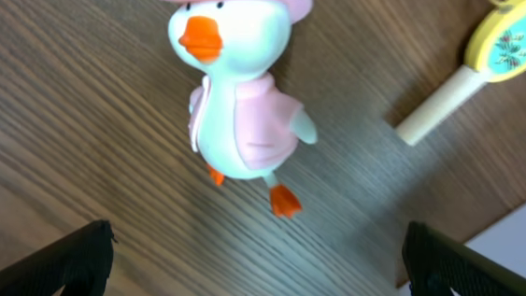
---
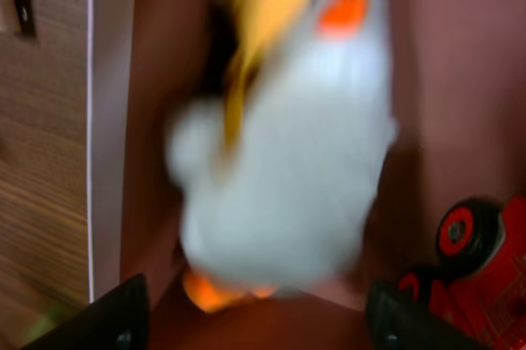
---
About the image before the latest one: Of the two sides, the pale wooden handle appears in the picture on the right.
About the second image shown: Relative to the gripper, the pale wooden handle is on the left.
